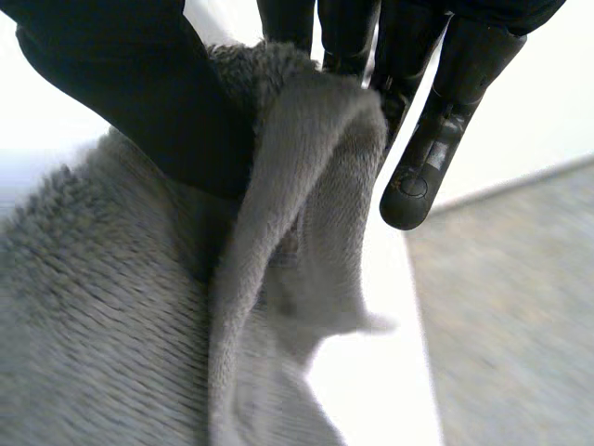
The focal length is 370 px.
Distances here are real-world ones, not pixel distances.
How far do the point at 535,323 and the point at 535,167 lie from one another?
1.077 ft

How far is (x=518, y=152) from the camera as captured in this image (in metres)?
0.73

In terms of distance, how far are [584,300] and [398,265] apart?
303mm

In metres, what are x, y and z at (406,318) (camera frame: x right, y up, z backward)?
(0.200, -0.175, -0.649)

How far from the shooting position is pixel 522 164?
0.75 metres

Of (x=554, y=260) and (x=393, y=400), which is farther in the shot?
(x=554, y=260)

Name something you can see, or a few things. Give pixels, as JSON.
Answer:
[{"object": "towel", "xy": [306, 186]}]

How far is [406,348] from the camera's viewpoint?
0.58 meters

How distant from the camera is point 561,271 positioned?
64.2 cm

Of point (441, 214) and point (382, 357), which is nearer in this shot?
point (382, 357)

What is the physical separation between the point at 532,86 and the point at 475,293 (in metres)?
0.38

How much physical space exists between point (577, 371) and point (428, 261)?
318 millimetres

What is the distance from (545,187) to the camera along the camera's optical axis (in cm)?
75.7

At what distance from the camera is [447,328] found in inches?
27.17

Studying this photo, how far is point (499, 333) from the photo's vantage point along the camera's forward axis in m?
0.64

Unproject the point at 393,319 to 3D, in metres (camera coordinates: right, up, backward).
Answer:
(0.156, -0.156, -0.574)

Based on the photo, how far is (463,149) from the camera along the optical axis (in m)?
0.72
